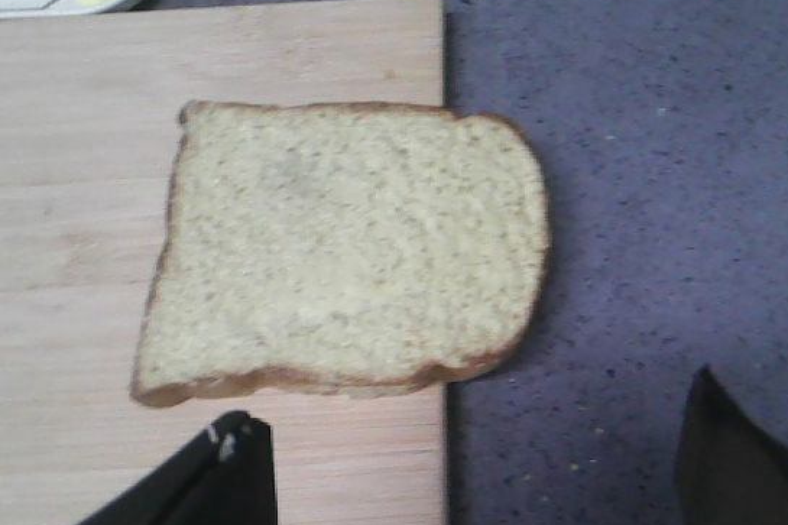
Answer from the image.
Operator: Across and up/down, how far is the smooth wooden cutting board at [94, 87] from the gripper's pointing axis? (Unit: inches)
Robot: Move 6.4in to the left and 1.3in up.
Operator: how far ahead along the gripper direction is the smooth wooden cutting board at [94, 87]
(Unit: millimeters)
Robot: Close to 217mm.
